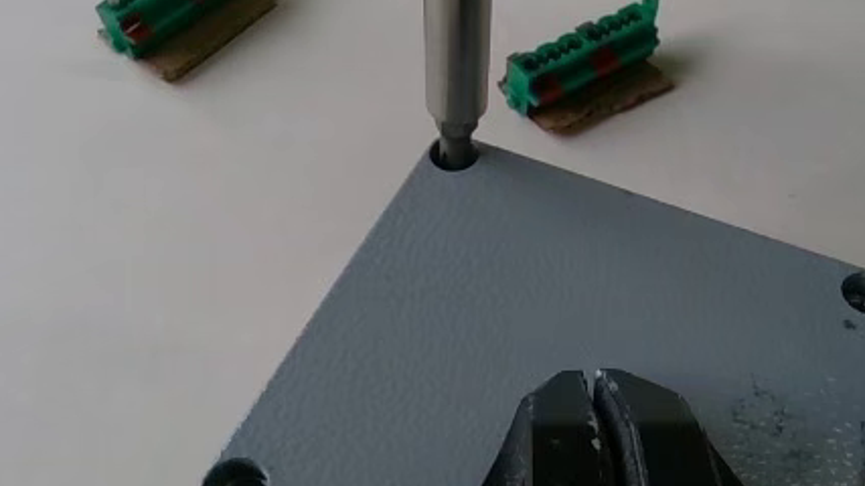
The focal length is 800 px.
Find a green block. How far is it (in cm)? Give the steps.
Location: (604, 45)
Edge pixels: (573, 30), (595, 78)
Apparent size = sqrt((595 - 573)^2 + (78 - 30)^2) = 53 px
Actual size: about 1.4 cm
Distance = focal length * actual size / apparent size = 800 * 1.4 / 53 = 21.1 cm
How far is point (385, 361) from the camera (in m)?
0.107
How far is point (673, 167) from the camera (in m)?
0.202
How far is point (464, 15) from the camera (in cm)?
10.6
